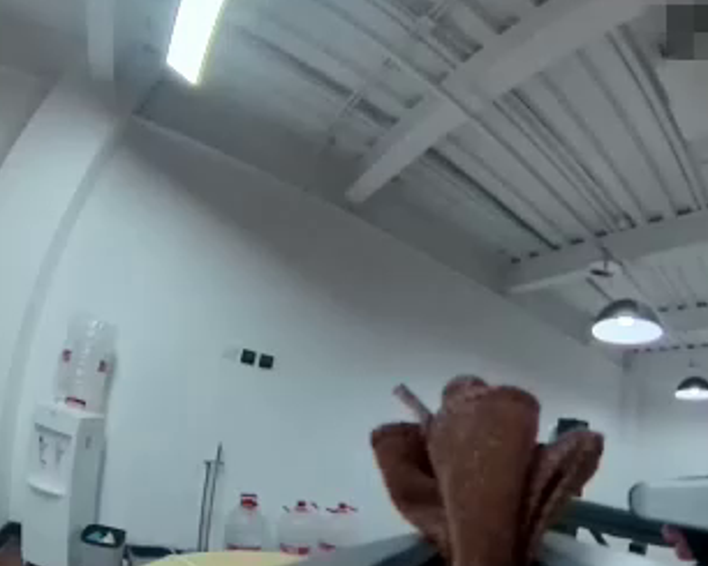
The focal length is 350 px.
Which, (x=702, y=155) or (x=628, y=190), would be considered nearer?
(x=702, y=155)

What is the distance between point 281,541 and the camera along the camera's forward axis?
180.5 cm

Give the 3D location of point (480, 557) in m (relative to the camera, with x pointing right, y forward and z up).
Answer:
(0.027, 0.066, -0.068)

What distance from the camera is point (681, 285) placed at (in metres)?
2.504

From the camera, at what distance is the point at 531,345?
3.282 m

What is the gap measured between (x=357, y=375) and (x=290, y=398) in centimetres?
49.6

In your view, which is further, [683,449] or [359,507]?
[683,449]

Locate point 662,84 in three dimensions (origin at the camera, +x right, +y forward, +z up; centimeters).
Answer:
(113.3, 100.8, 89.8)

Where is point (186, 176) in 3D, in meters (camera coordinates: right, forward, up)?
(-1.082, 2.317, 0.691)

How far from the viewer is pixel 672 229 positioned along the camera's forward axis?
1.855 m

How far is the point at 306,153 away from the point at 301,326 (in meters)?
1.247

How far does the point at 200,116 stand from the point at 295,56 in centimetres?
78.8

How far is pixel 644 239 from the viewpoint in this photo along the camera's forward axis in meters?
2.039

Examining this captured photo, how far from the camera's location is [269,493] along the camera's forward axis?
6.478 ft

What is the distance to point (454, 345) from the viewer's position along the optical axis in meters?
2.855

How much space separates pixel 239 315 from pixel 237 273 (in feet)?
0.860

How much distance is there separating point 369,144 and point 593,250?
1.945m

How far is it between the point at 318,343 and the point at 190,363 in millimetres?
798

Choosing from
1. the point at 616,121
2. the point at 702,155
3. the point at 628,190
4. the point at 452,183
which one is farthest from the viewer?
the point at 452,183

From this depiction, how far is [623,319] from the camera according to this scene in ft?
5.605

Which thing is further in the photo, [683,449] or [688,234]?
[683,449]

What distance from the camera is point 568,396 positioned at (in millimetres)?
3380

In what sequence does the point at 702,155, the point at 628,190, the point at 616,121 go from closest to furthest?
the point at 702,155 < the point at 616,121 < the point at 628,190
